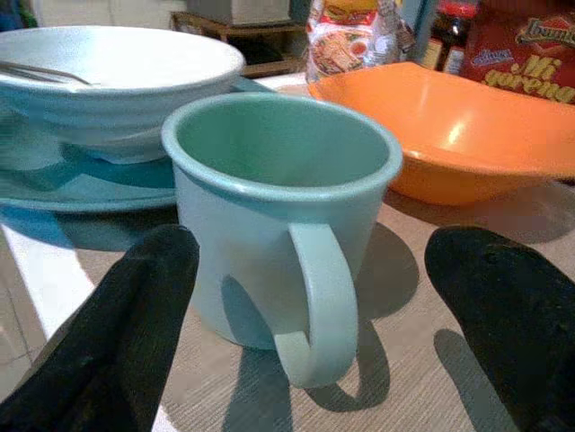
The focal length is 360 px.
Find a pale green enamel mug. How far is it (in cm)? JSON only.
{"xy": [279, 216], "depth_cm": 10.1}
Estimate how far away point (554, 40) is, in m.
0.281
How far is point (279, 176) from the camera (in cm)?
17.2
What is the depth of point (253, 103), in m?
0.155
